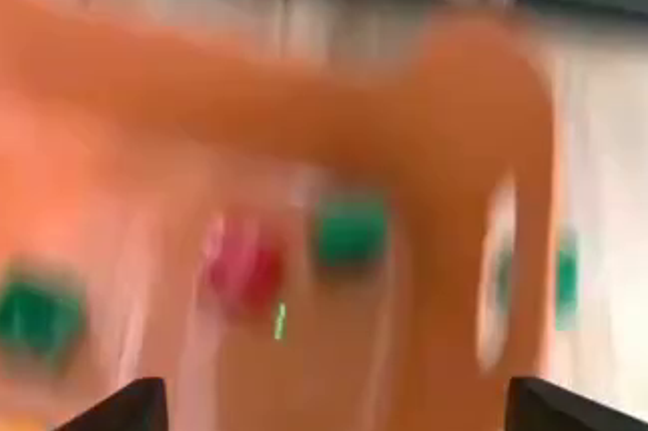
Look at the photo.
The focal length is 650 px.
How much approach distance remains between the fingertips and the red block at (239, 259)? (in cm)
19.4 cm
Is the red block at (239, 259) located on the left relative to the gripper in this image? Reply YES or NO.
YES
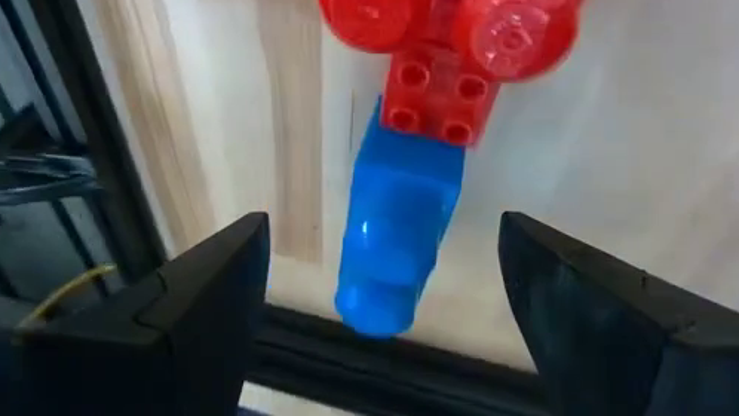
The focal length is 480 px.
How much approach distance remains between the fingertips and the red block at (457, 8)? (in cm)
1.8 cm
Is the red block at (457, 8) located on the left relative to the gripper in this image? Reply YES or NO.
NO
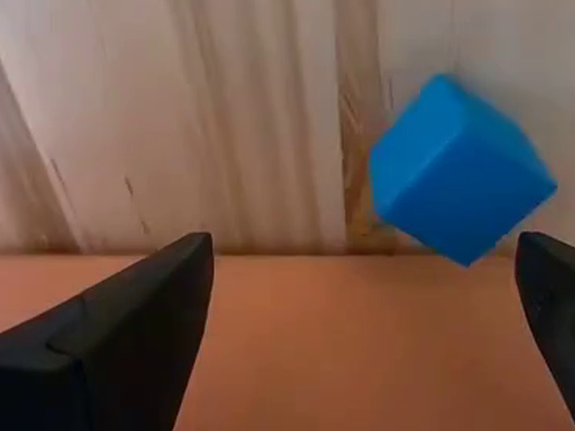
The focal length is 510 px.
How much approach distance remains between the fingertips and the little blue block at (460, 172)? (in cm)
0.8 cm
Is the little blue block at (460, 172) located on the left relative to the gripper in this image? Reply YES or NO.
NO
